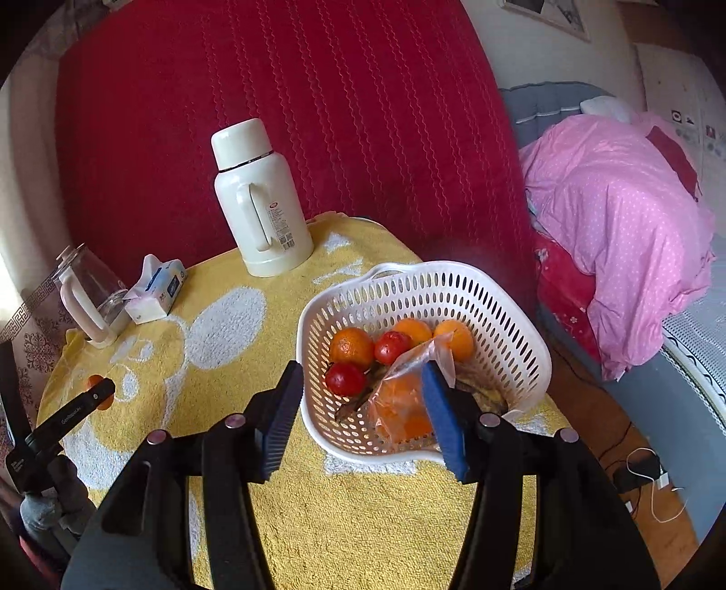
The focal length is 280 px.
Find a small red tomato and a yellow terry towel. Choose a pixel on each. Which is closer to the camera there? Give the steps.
Small red tomato: at (391, 345), depth ≈ 21.6 cm
Yellow terry towel: at (336, 523), depth ≈ 15.1 cm
Compare the depths: 15.1 < 21.6
Answer: yellow terry towel
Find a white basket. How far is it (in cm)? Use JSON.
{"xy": [429, 292], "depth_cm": 26.2}
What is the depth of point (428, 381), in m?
0.109
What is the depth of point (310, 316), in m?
0.232
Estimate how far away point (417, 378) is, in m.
0.162
